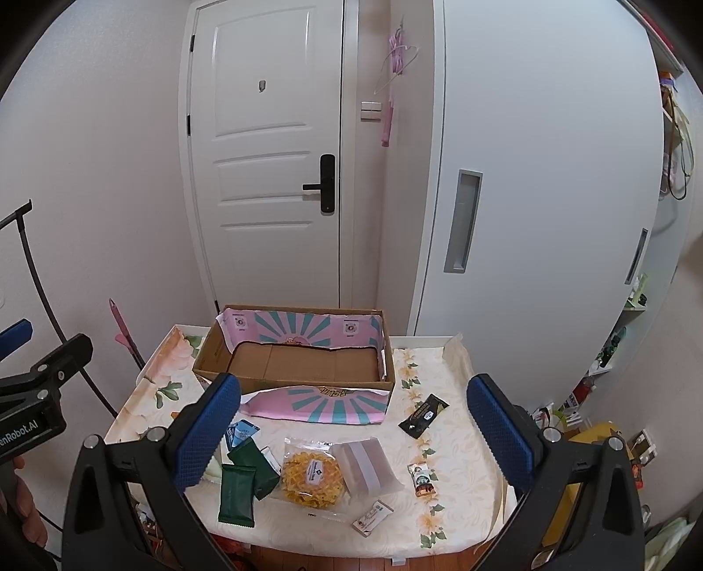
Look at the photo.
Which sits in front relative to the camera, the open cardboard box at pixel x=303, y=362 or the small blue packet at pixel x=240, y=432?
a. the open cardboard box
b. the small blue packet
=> b
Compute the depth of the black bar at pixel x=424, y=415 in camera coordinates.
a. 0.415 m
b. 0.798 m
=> a
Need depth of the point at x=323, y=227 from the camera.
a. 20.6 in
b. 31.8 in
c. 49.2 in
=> c
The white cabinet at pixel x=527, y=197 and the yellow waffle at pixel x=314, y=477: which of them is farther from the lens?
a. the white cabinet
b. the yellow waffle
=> a
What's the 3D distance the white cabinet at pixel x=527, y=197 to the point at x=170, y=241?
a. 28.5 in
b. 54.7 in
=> b
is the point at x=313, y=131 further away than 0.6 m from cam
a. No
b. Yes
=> b
